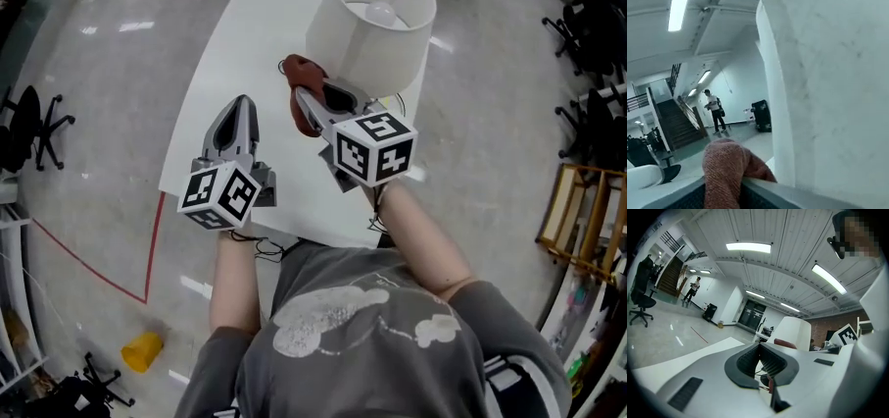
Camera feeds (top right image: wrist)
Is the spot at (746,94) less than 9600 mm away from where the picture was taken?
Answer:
Yep.
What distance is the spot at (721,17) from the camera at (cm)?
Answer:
About 241.0 cm.
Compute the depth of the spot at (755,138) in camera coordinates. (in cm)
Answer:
About 344.4 cm.
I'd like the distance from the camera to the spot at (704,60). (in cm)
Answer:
About 391.1 cm.
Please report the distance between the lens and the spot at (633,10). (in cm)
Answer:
About 113.2 cm.
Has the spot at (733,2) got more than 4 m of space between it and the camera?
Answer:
Nope.
